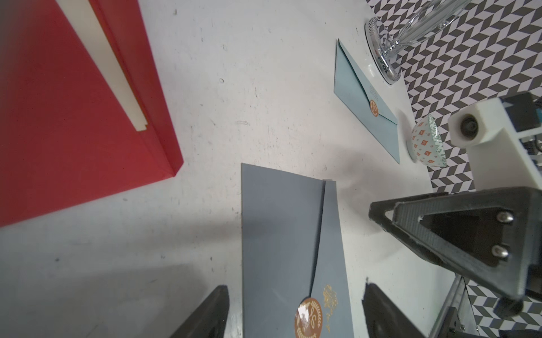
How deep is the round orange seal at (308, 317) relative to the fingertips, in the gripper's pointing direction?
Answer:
That'd be 2.6 centimeters.
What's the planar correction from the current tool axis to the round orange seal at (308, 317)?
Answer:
Go 1.6 centimeters right and 7.0 centimeters down.
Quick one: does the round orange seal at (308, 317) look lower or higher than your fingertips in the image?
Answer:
In the image, the round orange seal at (308, 317) appears lower than the fingertips.
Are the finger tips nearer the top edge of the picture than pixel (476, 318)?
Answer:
Yes.
